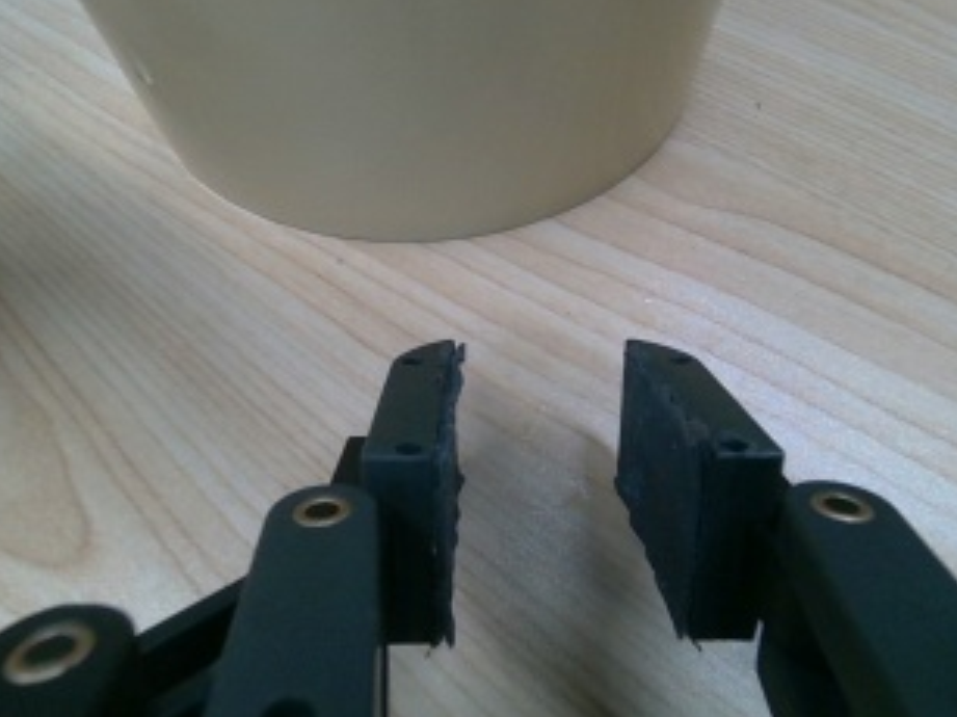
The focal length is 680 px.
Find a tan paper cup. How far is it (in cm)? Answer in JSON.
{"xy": [388, 107], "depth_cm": 11.0}
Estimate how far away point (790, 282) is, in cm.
13.3
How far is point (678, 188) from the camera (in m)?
0.147
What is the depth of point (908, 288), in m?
0.132
